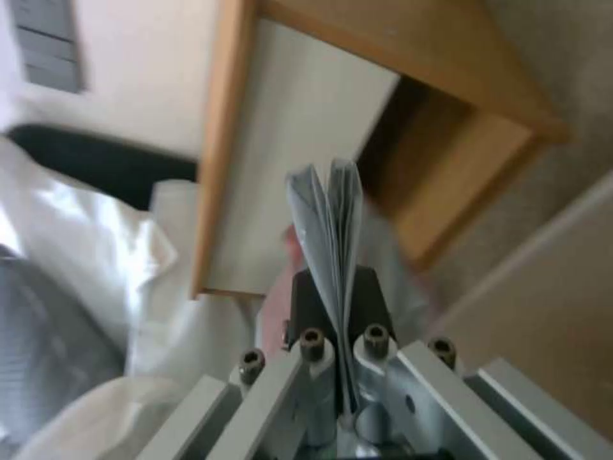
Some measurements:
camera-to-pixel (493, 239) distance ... 20 inches
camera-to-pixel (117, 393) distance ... 16 inches
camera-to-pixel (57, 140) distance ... 26 inches
